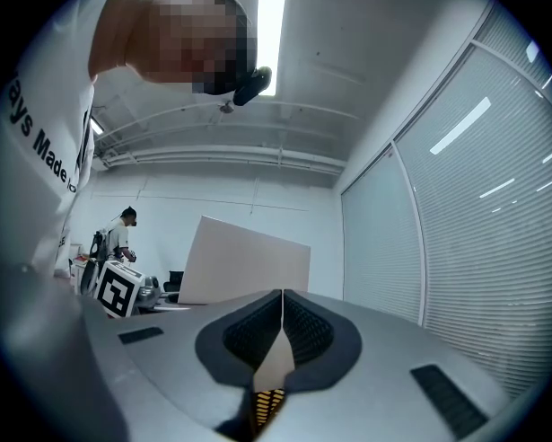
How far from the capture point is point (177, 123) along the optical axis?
2.245 meters

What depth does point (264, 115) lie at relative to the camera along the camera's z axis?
7.037 feet

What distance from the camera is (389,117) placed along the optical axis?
934 mm

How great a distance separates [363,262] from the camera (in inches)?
51.26

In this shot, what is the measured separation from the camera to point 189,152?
1907 mm

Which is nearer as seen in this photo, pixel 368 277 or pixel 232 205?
pixel 368 277

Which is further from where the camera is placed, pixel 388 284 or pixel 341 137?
pixel 341 137

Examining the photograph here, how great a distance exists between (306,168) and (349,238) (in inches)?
49.27

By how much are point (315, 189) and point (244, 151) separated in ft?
4.531

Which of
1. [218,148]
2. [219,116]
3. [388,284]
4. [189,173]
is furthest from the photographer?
[189,173]

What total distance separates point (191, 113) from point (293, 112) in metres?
2.071

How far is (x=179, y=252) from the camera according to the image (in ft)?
6.345

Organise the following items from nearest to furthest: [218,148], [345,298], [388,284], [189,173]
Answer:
[388,284] → [345,298] → [218,148] → [189,173]

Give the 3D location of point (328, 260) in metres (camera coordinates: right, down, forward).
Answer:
(0.792, 0.614, 1.951)

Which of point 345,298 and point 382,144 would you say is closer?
point 382,144

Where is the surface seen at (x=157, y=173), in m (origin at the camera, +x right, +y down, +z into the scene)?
(-2.622, -1.022, 2.374)

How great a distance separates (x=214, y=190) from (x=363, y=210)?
232.4 centimetres

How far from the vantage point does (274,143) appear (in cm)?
242.8

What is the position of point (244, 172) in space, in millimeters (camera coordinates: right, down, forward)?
(-590, -894, 2422)

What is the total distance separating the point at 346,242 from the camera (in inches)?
68.73

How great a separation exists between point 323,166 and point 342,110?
114.1 cm

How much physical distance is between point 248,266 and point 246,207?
204.3 cm

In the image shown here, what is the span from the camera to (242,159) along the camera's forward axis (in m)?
1.996
